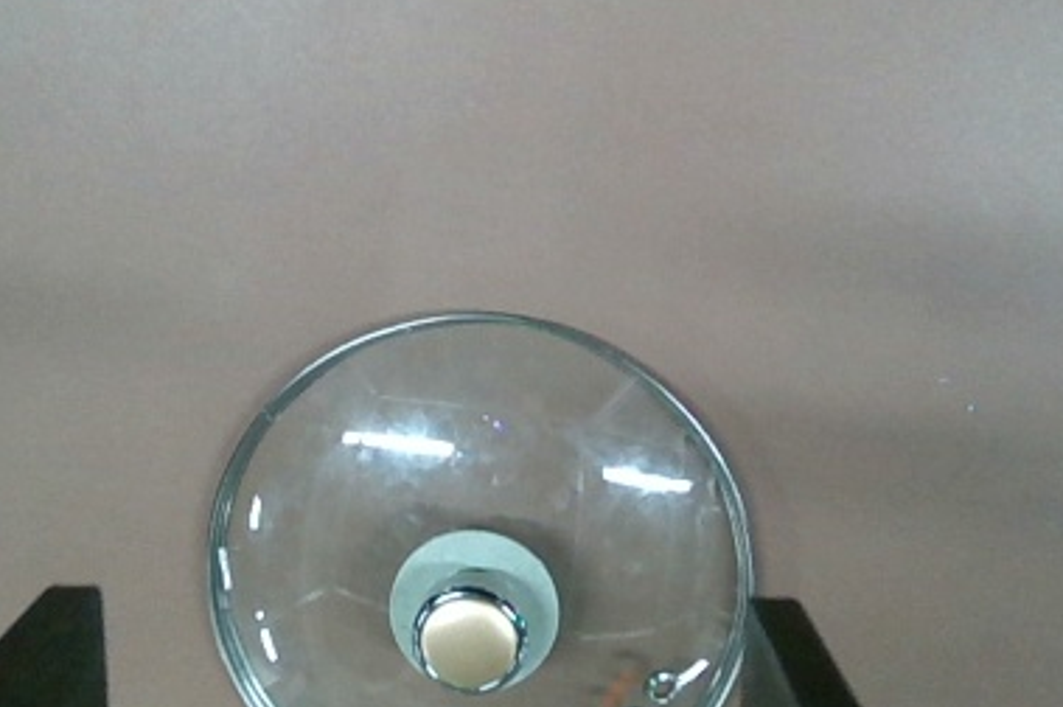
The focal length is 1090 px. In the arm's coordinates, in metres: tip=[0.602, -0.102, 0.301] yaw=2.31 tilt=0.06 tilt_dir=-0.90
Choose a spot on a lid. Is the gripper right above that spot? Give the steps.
Lid: at (481, 556)
Where the gripper would land: (512, 329)
Error right in the picture ~ -0.012 m
Error up in the picture ~ -0.089 m
Picture right, in the arm's axes = (cos(yaw), sin(yaw)) = (cos(2.31), sin(2.31)) = (-0.674, 0.739)
Picture up, in the arm's axes = (-sin(yaw), cos(yaw)) = (-0.739, -0.674)
Move = error right * picture right + error up * picture up = -0.012 * (-0.674, 0.739) + (-0.089) * (-0.739, -0.674) = (0.074, 0.051) m
New position = tip + move = (0.602, -0.102) + (0.074, 0.051) = (0.676, -0.051) m
Distance to move = sqrt(0.074**2 + 0.051**2) = 0.090 m
Lined up (within 0.02 m)? 0.090 >= 0.02, so no
